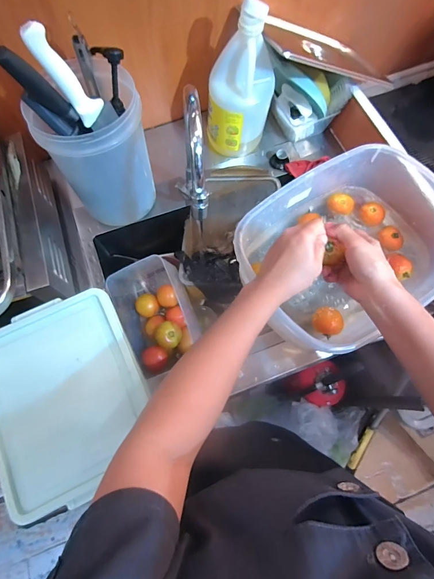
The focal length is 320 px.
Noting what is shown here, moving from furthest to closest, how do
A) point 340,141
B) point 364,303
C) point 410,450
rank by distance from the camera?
point 410,450 → point 340,141 → point 364,303

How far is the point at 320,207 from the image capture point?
0.622 m

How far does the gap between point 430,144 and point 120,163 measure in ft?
2.350

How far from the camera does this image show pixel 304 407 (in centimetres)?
89.4

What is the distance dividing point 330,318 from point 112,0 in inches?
23.73

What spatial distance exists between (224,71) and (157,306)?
1.463 feet

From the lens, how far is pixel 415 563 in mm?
199

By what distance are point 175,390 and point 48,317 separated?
24.6cm

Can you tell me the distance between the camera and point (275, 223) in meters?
0.564

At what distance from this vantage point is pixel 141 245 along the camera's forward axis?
73.3 cm

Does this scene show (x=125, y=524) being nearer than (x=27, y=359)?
Yes

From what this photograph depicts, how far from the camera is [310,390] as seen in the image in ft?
3.156

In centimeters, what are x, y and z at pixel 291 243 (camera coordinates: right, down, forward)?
(8.9, -5.5, 38.7)

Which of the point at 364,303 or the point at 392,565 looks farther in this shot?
the point at 364,303

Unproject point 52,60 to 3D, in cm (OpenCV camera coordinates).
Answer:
(-21.7, -30.2, 41.0)

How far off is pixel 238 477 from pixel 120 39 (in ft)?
2.176

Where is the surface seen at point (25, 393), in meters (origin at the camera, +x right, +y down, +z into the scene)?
(-0.249, 0.135, 0.409)

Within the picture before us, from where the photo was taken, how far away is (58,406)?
0.412 meters

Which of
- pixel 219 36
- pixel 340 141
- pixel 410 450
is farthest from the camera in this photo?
pixel 410 450

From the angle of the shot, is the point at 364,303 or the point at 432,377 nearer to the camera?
the point at 432,377

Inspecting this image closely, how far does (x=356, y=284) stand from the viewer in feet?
1.337

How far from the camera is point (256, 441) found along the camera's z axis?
47.0 cm

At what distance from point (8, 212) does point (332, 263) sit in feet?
1.623
